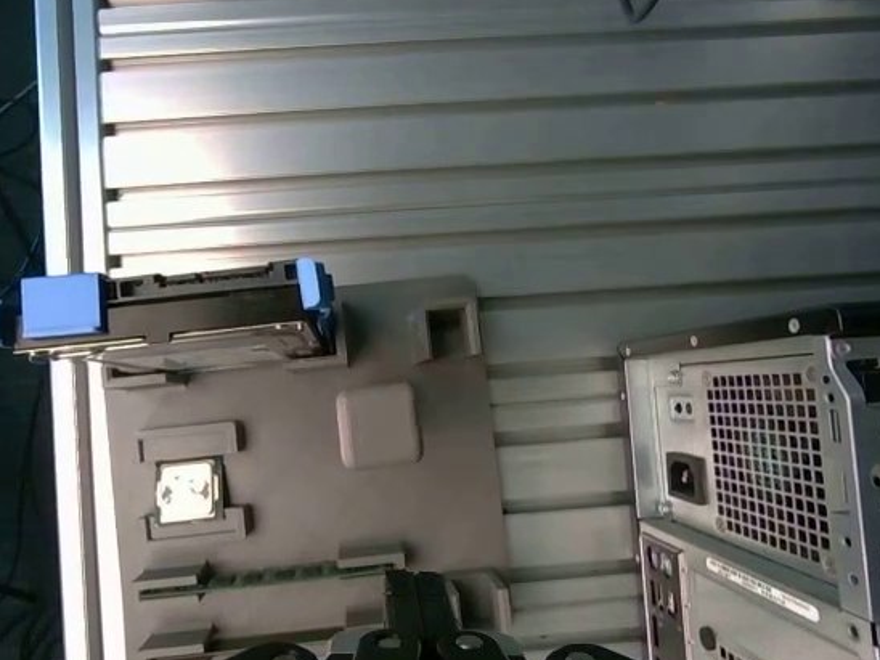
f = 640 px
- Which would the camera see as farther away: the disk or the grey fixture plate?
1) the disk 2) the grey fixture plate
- 2) the grey fixture plate
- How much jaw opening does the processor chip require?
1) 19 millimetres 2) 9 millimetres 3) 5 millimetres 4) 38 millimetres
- 4) 38 millimetres
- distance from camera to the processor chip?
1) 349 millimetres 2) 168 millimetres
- 1) 349 millimetres
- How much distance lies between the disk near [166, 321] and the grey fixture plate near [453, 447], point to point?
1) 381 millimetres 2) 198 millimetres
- 2) 198 millimetres
